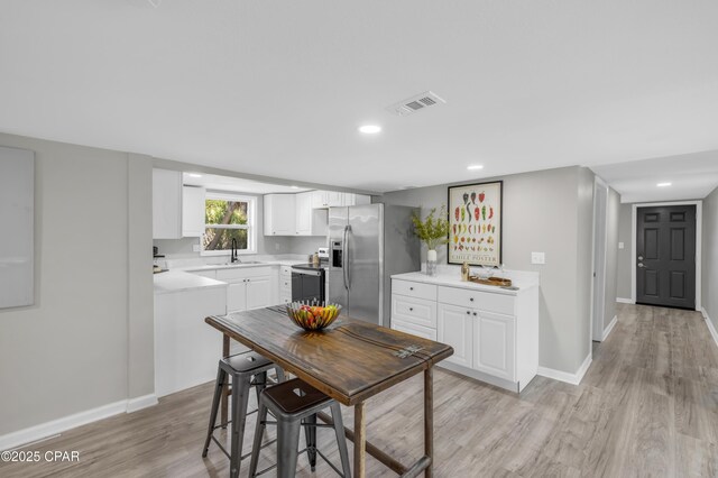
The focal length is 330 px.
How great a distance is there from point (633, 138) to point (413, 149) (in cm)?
151

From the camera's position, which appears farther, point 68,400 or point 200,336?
point 200,336

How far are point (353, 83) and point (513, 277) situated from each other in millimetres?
2939

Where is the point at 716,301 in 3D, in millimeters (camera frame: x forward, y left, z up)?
(4480, -4889, -852)

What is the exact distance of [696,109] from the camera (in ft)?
5.73

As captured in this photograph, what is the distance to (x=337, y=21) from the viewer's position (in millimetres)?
1047

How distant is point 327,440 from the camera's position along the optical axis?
7.59ft

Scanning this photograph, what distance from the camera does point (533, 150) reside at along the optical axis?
261cm

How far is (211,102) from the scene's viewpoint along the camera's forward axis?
1.67 m

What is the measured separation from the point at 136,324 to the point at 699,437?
433 centimetres

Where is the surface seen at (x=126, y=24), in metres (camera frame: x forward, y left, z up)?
(1.06, 0.75, 0.69)

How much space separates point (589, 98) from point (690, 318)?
6302 mm

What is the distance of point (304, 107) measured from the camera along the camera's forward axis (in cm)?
172

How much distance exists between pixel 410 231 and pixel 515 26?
3.39 meters

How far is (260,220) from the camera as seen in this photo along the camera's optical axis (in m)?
6.14

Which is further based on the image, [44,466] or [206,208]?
[206,208]

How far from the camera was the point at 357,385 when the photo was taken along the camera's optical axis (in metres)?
1.34

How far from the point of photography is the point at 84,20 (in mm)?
1037

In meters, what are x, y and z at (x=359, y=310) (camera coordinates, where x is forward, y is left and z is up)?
(4.22, -0.01, -0.92)

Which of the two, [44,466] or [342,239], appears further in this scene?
[342,239]

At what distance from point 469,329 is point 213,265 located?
403cm

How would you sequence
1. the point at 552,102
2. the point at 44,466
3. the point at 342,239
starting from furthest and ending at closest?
1. the point at 342,239
2. the point at 44,466
3. the point at 552,102

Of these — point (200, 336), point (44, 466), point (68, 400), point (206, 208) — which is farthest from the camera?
point (206, 208)
